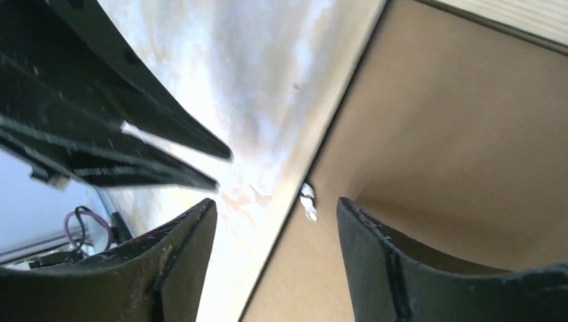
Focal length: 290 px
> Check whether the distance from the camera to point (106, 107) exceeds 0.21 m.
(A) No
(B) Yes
(A) No
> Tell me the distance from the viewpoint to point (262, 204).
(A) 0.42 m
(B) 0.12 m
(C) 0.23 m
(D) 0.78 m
(C) 0.23 m
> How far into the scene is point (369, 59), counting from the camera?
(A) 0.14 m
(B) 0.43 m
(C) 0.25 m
(A) 0.14 m
